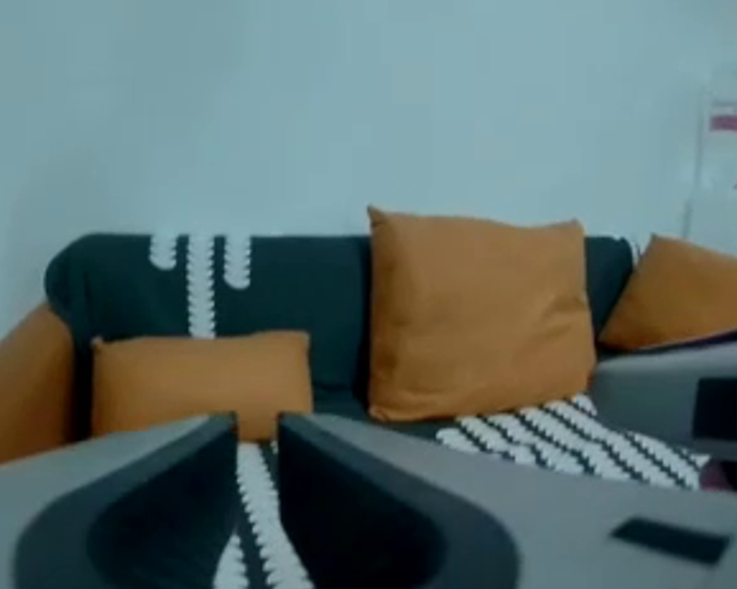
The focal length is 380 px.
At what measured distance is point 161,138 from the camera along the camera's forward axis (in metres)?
0.521

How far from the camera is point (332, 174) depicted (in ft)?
2.200

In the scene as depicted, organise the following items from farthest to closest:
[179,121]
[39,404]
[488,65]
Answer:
[488,65]
[179,121]
[39,404]

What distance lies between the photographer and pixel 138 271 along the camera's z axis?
1.705 ft

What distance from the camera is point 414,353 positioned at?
0.644 meters

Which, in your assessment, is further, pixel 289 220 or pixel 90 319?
pixel 289 220

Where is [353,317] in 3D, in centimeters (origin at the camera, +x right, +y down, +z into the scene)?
(-2.6, 4.0, 67.5)

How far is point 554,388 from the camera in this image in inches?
28.59

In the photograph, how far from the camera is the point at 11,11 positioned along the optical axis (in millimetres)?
325

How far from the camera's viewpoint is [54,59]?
393mm

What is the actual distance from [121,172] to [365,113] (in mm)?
451

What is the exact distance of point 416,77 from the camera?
0.690 meters

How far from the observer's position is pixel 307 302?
638 millimetres

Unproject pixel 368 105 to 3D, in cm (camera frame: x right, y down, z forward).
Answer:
(1.1, -34.7, 66.4)

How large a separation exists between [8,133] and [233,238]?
416mm

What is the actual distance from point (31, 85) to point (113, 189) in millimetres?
223

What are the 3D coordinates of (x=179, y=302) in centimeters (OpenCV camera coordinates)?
(-28.9, 1.9, 55.1)

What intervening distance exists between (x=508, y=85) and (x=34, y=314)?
1.021m

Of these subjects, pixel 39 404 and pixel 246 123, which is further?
pixel 246 123

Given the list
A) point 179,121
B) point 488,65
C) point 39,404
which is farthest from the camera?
point 488,65

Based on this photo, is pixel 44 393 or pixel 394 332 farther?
pixel 394 332

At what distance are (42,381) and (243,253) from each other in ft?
1.148

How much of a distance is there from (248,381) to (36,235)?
421 millimetres
